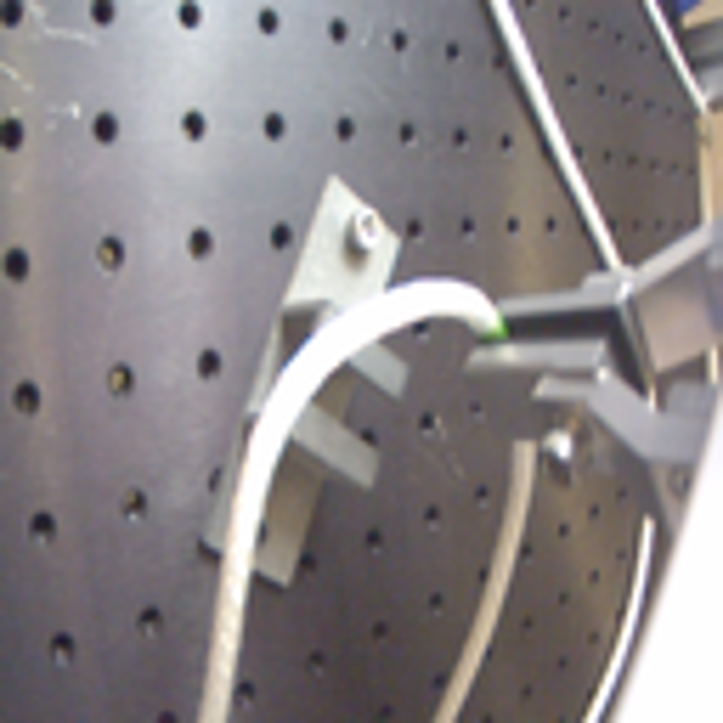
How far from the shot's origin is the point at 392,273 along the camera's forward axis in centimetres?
18.3

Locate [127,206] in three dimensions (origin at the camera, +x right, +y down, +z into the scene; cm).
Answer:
(-5.9, -2.9, 13.6)

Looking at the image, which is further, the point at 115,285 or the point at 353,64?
the point at 353,64

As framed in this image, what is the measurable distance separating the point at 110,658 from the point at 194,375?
0.195ft

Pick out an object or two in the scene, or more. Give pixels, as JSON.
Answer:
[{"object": "cable", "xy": [257, 465]}, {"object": "fixture", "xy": [324, 358]}]

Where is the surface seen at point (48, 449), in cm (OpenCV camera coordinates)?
(-7.5, 1.5, 12.6)

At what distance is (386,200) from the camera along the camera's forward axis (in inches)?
7.14

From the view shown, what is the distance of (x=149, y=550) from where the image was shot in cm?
14.1

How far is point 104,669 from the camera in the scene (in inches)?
5.26

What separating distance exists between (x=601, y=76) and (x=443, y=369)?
0.476ft

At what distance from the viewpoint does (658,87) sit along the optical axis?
28.6 centimetres

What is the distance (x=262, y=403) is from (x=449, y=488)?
0.242 feet

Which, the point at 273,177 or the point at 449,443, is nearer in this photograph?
the point at 273,177

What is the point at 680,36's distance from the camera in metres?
0.314

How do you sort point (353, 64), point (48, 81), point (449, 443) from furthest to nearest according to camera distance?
point (449, 443) → point (353, 64) → point (48, 81)

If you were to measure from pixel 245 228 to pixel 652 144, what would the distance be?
0.231 metres

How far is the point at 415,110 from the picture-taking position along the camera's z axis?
0.614 ft

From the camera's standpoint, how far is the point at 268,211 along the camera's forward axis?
15.8 centimetres
